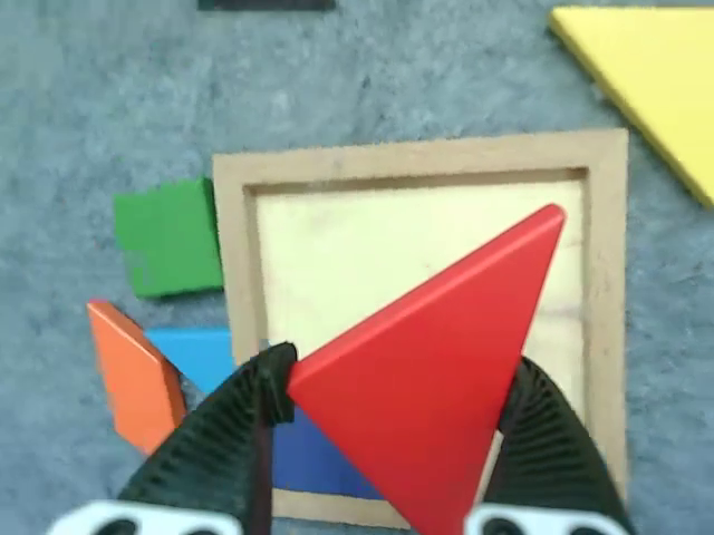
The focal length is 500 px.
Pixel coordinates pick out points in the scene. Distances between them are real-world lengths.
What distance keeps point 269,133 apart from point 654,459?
6.15 inches

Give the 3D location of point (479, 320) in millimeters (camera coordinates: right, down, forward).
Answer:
(22, 11, 101)

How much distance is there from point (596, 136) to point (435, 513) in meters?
0.106

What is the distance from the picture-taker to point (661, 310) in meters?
0.145

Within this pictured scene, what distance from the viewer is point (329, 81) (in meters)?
0.158

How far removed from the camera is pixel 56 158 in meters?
0.185

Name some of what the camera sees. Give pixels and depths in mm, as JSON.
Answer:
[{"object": "large red triangle", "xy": [430, 380], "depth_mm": 107}, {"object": "tray", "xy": [229, 258], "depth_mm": 164}]

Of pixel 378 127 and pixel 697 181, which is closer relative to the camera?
pixel 697 181

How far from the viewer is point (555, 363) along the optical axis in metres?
0.152

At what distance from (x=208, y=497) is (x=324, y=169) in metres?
0.100

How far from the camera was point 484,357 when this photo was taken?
10.5cm

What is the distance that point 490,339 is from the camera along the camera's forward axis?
0.103m

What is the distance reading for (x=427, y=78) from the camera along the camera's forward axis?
0.151 meters

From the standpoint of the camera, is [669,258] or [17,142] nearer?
[669,258]

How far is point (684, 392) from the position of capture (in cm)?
14.6

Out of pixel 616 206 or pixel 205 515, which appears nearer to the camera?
pixel 205 515

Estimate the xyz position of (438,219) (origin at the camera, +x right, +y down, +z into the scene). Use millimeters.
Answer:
(21, -15, 154)
